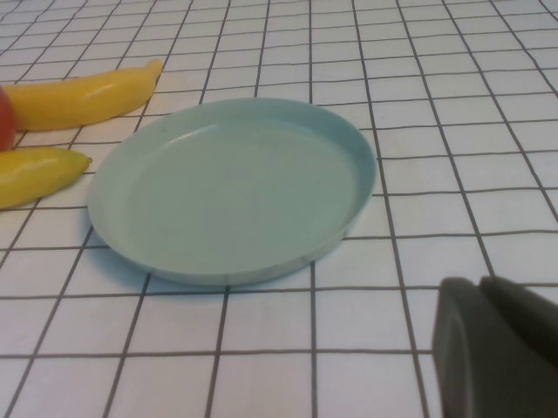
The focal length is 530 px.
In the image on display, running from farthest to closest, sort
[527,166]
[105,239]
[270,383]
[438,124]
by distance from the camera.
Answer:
1. [438,124]
2. [527,166]
3. [105,239]
4. [270,383]

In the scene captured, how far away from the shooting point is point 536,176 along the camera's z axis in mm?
357

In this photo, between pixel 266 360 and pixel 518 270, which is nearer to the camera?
pixel 266 360

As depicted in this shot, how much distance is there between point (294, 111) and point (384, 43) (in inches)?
6.87

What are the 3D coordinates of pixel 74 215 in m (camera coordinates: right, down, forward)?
(-0.141, -0.003, 0.370)

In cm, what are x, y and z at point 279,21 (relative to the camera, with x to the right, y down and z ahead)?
(0.3, -22.9, 61.0)

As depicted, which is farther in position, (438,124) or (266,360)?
(438,124)

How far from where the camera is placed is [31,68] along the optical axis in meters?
0.573

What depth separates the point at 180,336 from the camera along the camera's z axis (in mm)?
282

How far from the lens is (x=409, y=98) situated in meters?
0.450

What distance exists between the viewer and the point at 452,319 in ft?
0.309

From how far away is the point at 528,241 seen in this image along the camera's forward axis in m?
0.312

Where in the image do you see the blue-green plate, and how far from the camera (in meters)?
(231, 186), 0.375 meters

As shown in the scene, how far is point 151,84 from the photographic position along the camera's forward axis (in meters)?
0.481

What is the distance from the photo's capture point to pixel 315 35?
57.1 cm

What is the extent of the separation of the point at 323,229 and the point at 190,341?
0.108 m

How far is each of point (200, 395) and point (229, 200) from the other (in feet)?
0.477

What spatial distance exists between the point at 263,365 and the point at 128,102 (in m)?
0.295
